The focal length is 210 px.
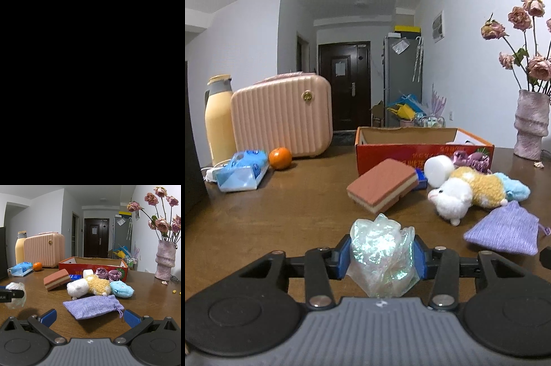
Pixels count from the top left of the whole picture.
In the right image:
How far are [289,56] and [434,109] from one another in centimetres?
230.0

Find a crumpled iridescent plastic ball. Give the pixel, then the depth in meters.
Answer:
(381,253), 0.132 meters

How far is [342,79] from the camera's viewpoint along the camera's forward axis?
4397 millimetres

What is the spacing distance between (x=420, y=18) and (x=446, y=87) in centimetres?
164.4

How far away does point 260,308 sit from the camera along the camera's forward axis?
50 millimetres

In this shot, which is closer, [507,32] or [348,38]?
[507,32]

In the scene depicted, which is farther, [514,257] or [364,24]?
[364,24]

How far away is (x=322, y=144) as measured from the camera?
0.578m

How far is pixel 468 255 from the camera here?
0.228 meters

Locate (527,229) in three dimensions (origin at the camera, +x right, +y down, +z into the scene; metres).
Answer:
(0.194, 0.057, 0.199)

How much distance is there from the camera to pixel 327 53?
161.86 inches

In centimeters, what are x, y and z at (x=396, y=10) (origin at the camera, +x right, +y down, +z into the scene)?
(43.0, -310.7, 280.3)

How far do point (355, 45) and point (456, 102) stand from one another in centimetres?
350.1

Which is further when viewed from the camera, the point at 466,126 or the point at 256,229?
the point at 466,126

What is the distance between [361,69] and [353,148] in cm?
439.2

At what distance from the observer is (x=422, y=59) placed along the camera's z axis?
2.646m

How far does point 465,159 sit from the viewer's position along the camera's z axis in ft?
1.334

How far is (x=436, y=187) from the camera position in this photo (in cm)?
39.4
